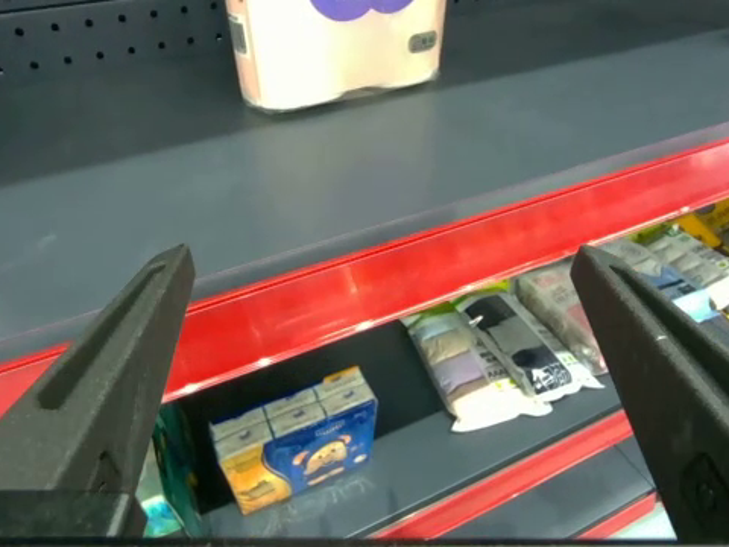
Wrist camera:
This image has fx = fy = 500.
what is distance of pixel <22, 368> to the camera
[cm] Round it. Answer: 21 cm
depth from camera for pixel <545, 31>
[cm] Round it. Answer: 48 cm
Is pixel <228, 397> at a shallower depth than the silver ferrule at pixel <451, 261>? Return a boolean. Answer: no silver ferrule visible
